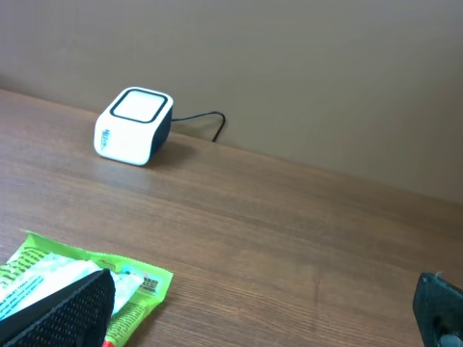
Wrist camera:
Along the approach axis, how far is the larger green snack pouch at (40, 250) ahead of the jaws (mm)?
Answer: 150 mm
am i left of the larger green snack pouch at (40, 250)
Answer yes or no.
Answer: no
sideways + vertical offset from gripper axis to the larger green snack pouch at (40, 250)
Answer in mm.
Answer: left: 201 mm and down: 107 mm
